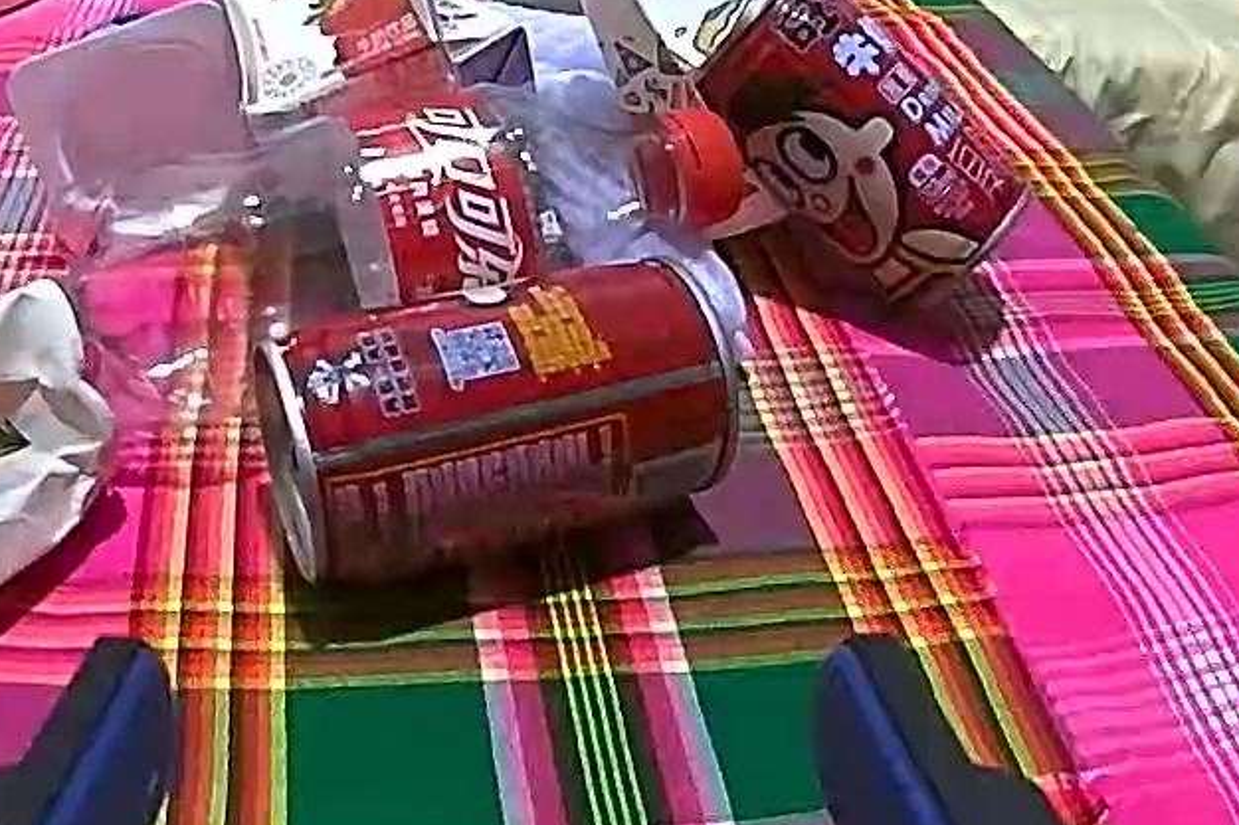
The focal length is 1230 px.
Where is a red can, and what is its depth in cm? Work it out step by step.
Position in the image: (424, 436)
Edges: (477, 301), (524, 538)
Span in the image = √((524 - 477)² + (538 - 301)²) = 242 px
Real span ≈ 4.5 cm
Depth = focal length · real span / span in the image = 1230 · 4.5 / 242 = 22.9 cm
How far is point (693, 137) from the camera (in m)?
0.28
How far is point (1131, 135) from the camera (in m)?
0.71
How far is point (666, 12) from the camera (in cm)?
31.6
